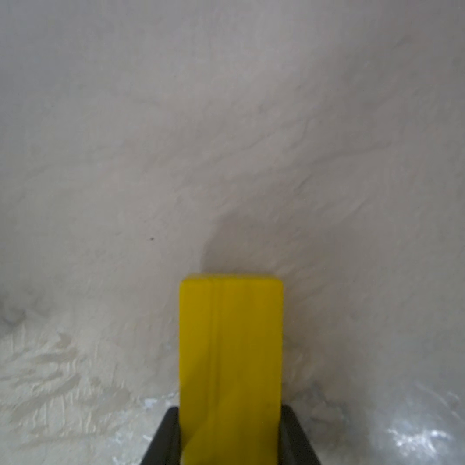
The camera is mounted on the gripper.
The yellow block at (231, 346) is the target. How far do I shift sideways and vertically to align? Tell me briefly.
Slide 1 millimeter left and 28 millimeters up.

